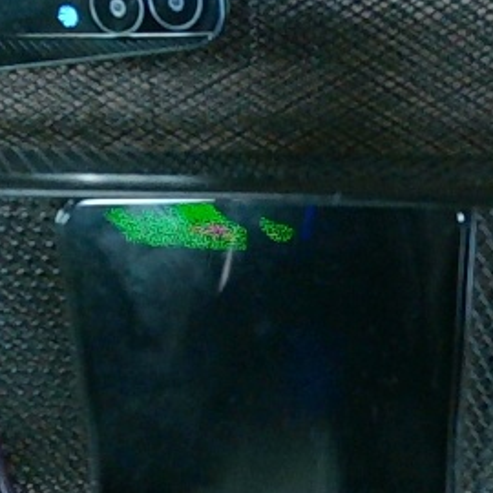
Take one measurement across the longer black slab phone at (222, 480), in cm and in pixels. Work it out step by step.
True size ≈ 7.6 cm
Edges: (99, 480), (451, 480)
Size in the image = 451 - 99 = 352 px
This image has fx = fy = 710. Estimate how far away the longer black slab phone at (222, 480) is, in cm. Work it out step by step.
Distance = focal length × true size / size in the image = 710 × 7.6 / 352 = 15.3 cm
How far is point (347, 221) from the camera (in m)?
0.13
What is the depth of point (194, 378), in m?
0.15
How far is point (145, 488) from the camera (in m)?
0.15
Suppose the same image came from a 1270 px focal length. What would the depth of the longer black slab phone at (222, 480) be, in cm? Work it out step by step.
Distance = focal length × true size / size in the image = 1270 × 7.6 / 352 = 27.4 cm
